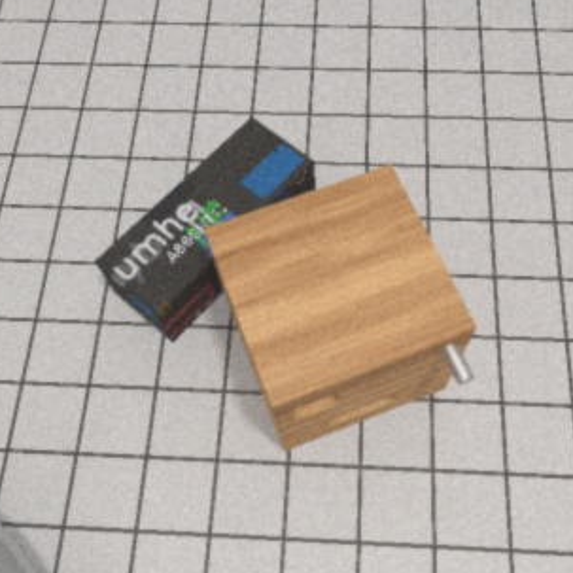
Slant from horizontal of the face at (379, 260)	0°
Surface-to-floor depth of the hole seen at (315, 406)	4 mm
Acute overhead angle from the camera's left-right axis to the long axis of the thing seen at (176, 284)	48°
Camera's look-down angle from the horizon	65°
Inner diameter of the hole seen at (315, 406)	18 mm
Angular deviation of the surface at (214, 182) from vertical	90°
